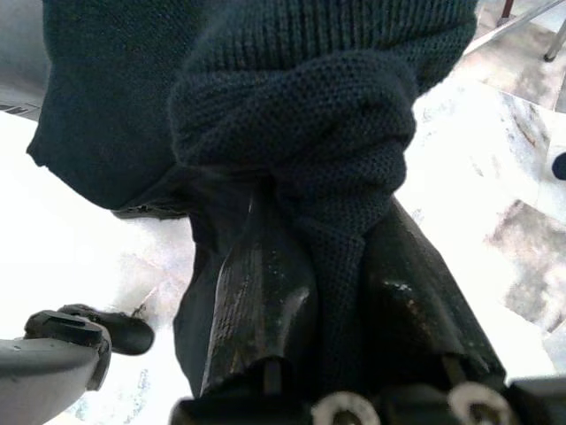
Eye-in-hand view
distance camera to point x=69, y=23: 3.9 in
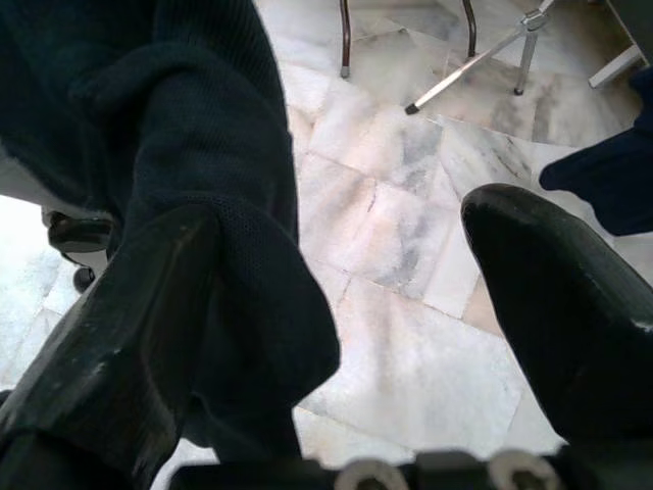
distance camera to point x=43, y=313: 29.0 in
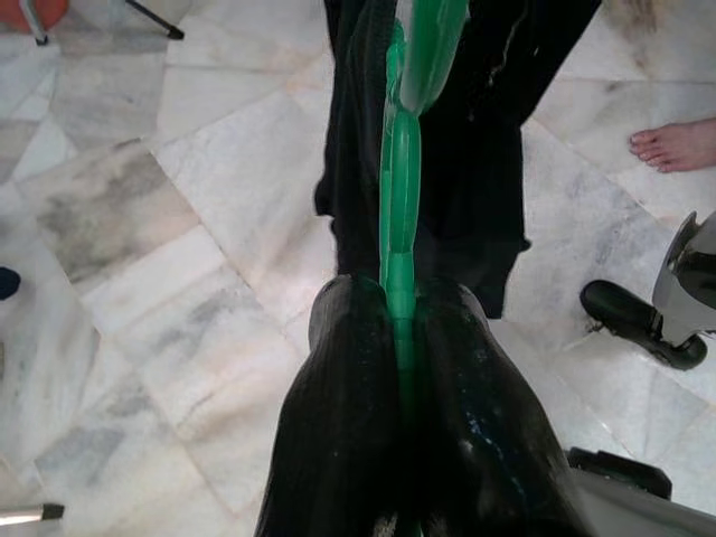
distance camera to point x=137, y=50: 40.2 in
